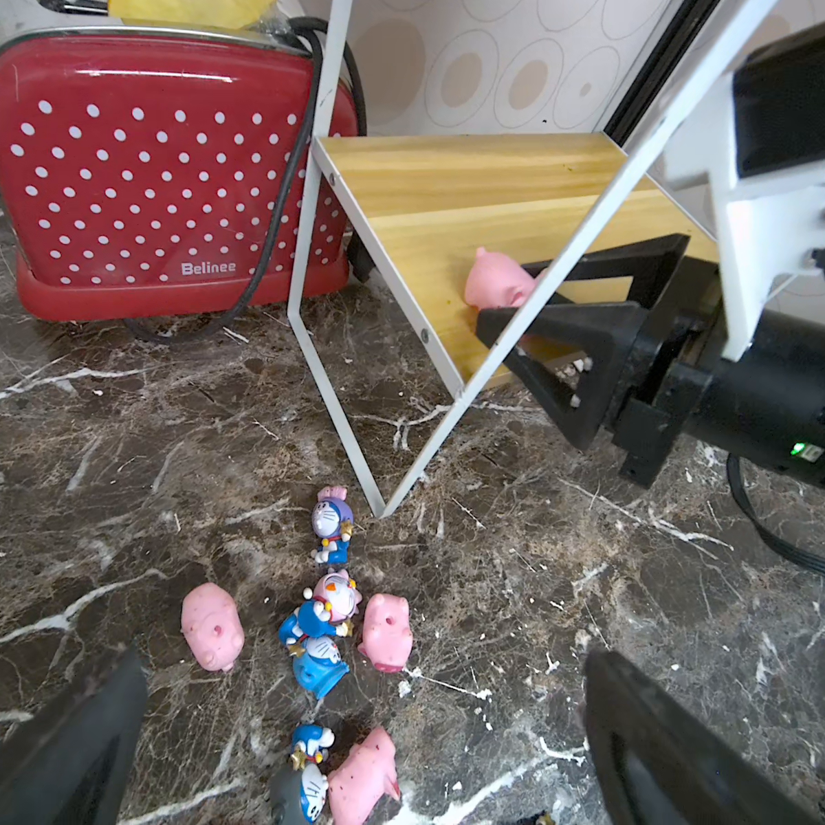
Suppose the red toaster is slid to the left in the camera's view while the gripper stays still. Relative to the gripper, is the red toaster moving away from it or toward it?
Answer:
away from it
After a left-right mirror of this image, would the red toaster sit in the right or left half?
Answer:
right
